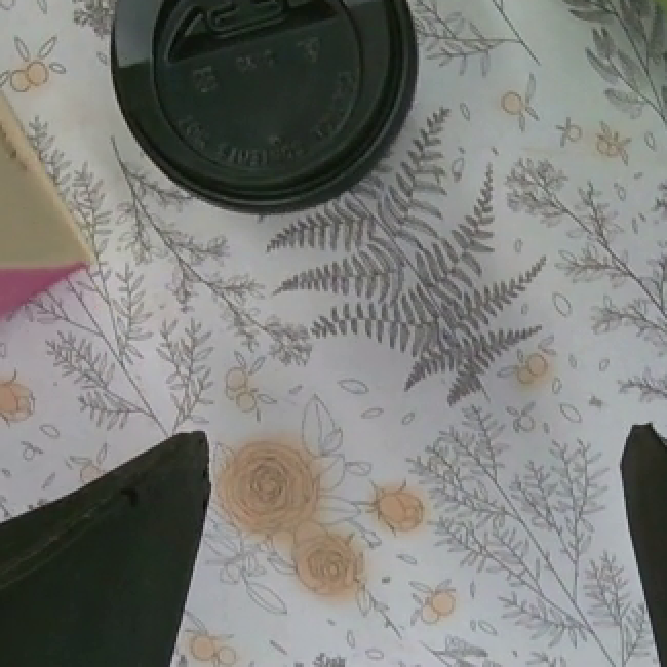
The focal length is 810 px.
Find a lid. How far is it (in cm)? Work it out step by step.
Location: (265, 46)
Opposite edges: (118, 91), (410, 18)
Apparent size = sqrt((410 - 118)^2 + (91 - 18)^2) = 301 px
Physical size ≈ 8.6 cm
Depth = focal length * physical size / apparent size = 810 * 8.6 / 301 = 23.1 cm
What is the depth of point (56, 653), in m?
0.088
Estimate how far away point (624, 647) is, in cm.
34.4
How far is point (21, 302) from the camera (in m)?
0.336
